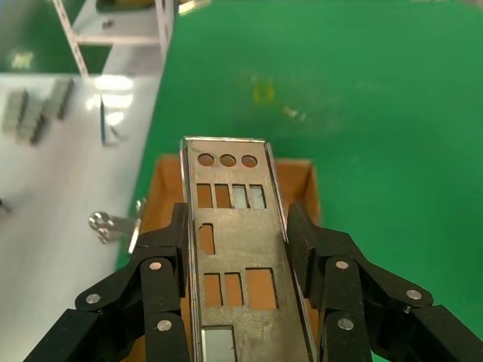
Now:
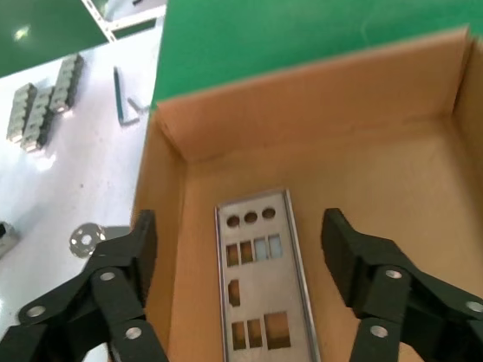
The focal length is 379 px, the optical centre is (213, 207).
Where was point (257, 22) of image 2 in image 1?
[218, 116]
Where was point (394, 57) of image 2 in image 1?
[280, 167]
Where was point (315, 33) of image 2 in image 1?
[248, 133]
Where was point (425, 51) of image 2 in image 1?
[292, 167]
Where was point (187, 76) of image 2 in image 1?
[172, 137]
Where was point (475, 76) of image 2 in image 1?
[310, 183]
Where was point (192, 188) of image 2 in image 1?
[169, 204]
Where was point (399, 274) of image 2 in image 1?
on the gripper
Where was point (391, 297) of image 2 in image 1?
on the gripper
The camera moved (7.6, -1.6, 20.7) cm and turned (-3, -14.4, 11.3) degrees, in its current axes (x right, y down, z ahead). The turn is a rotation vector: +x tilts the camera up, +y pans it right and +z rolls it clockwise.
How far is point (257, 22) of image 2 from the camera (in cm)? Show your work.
In image 1: (218, 116)
Lens distortion: small
Without the rotation = (218, 116) rotated by (3, 14.4, -11.3) degrees = (295, 83)
Disparity in y = 83 - 22 = 61 px
Pixels from centre = 83 - 207 = -124 px
Depth = (focal length * move down - pixels from centre * move ahead) / disparity = (379 * (-1.6) - (-124) * 20.7) / 61 = (-606.4 - (-2566.8)) / 61 = 1960.4 / 61 = 32.1 cm
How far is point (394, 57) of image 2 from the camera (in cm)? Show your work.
In image 1: (280, 167)
Lens distortion: small
Without the rotation = (280, 167) rotated by (3, 14.4, -11.3) degrees = (373, 119)
Disparity in y = 119 - 57 = 62 px
Pixels from centre = 119 - 207 = -88 px
Depth = (focal length * move down - pixels from centre * move ahead) / disparity = (379 * (-1.6) - (-88) * 20.7) / 62 = (-606.4 - (-1821.6)) / 62 = 1215.2 / 62 = 19.6 cm
